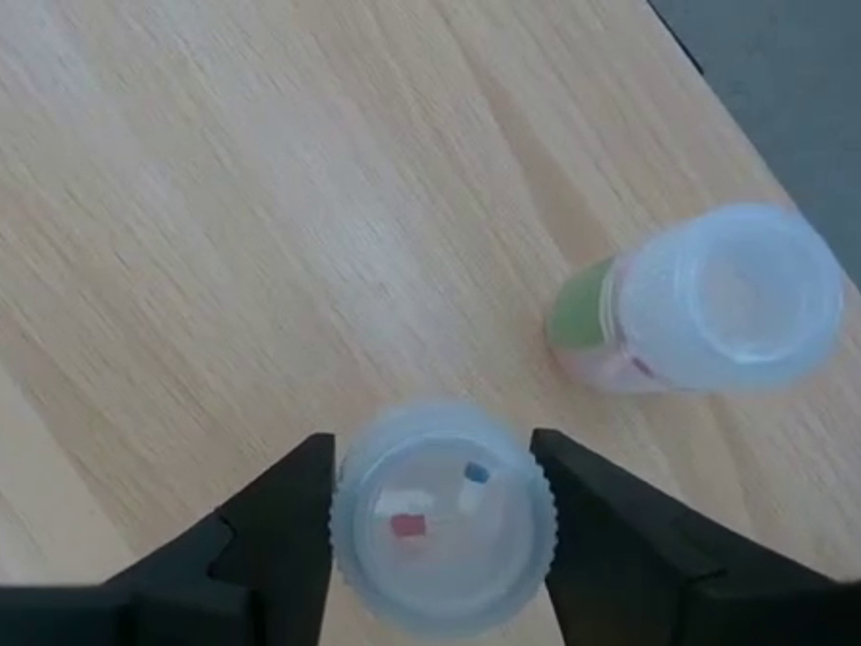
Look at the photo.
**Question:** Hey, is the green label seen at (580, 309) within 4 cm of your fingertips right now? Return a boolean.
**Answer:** False

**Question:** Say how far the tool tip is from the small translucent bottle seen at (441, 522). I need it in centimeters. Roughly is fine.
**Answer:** 2 cm, roughly.

